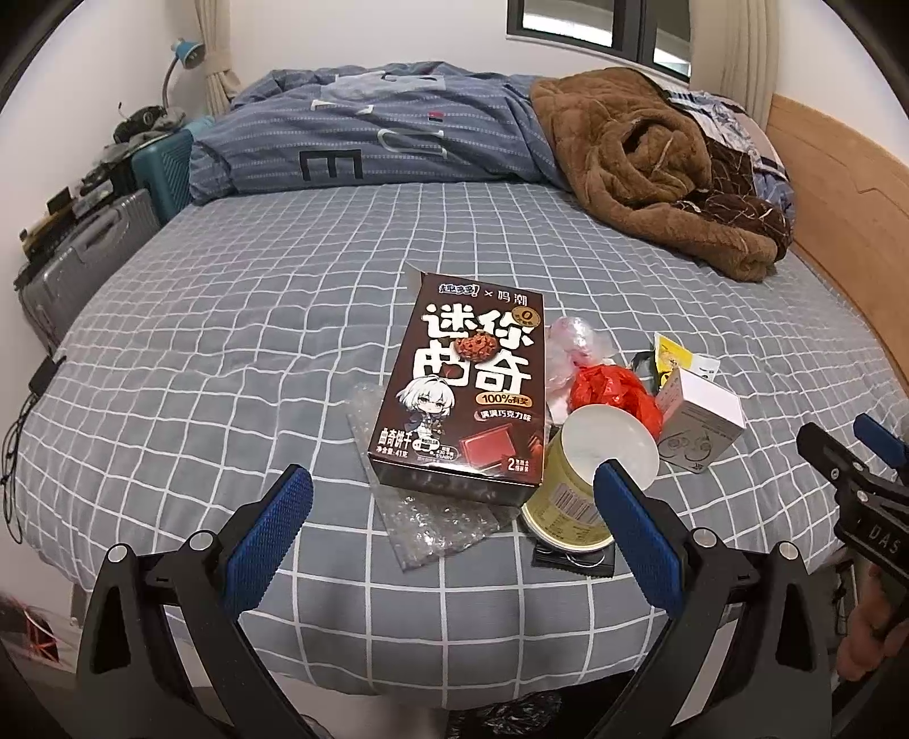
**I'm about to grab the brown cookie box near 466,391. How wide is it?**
9.0 cm

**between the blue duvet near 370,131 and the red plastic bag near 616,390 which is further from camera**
The blue duvet

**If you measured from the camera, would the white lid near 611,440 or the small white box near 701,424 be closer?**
The white lid

